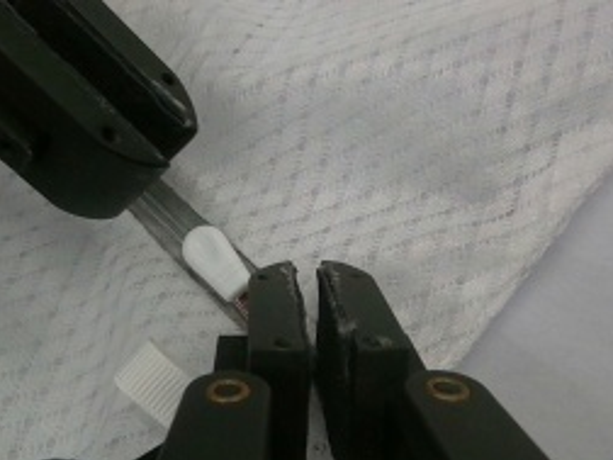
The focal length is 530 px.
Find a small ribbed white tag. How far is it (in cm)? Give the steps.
Pixel: (149, 378)
Opposite edges: (137, 406), (174, 364)
Size in pixels = √((174 − 137)² + (406 − 364)²) = 56 px
Actual size ≈ 1.0 cm
Distance from the camera = focal length × actual size ÷ size in pixels = 530 × 1.0 ÷ 56 = 9.5 cm
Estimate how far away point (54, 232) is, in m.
0.139
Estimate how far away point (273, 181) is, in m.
0.131
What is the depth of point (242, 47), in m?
0.144
